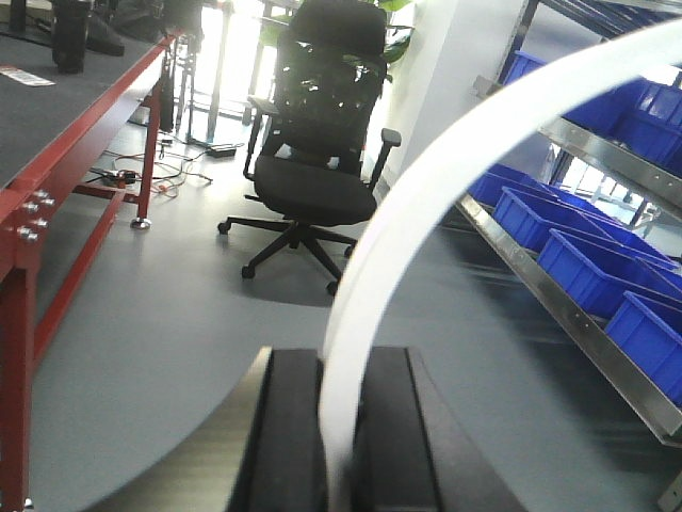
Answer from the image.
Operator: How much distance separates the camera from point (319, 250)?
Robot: Somewhere near 217.8 cm.
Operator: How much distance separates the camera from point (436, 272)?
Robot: Somewhere near 251.8 cm.
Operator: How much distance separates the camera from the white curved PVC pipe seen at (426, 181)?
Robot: Somewhere near 8.5 cm.
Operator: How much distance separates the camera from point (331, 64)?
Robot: Somewhere near 222.6 cm.
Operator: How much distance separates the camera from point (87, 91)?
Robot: Somewhere near 123.7 cm.
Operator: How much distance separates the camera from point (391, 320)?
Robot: Somewhere near 209.0 cm.
